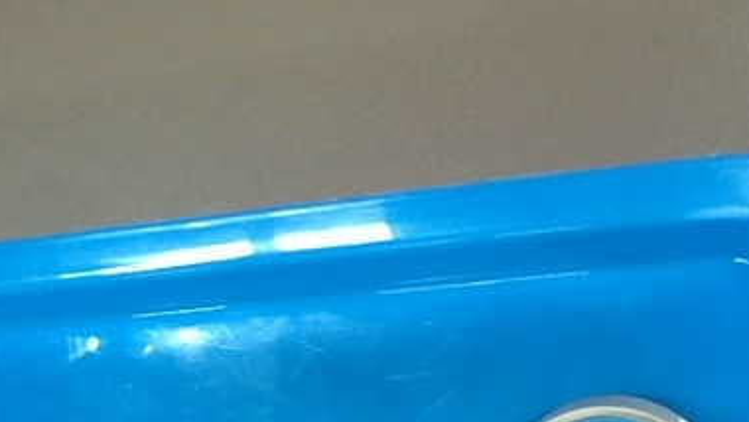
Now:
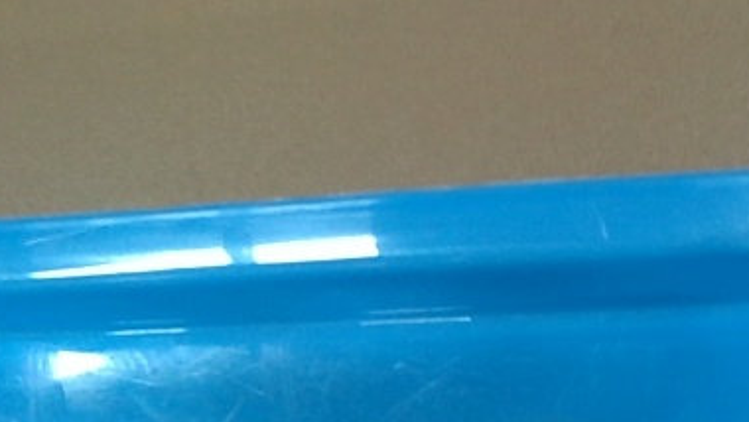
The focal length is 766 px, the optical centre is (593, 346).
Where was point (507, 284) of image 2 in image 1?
[509, 255]
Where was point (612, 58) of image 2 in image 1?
[581, 70]
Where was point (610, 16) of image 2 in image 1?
[578, 37]
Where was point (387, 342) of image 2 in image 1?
[418, 305]
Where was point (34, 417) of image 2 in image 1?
[143, 379]
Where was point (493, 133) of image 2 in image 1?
[491, 135]
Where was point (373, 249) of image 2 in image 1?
[407, 235]
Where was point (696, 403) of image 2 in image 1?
[661, 339]
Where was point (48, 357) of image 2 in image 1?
[151, 332]
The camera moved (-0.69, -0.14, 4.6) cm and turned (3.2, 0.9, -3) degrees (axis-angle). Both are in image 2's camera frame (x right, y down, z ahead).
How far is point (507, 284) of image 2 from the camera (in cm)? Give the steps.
Match in image 1: (509, 255)
Lens distortion: small
With the camera's turn undone = (509, 255) rotated by (-3.2, -0.9, 3) degrees = (501, 293)
Shift in y = 293 - 284 = 9 px, too small to triangulate
Depth by eye ≈ 14.9 cm
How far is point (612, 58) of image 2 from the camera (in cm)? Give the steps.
Match in image 1: (581, 70)
Lens distortion: small
With the camera's turn undone = (581, 70) rotated by (-3.2, -0.9, 3) degrees = (582, 117)
Shift in y = 117 - 58 = 59 px
Pixels from centre = 117 - 346 = -229 px
Depth = (focal length × move down - pixels from centre × move ahead) / shift = (766 × (-0.14) - (-229) × 4.6) / 59 = (-107.24 - (-1053.4)) / 59 = 946.16 / 59 = 16.0 cm
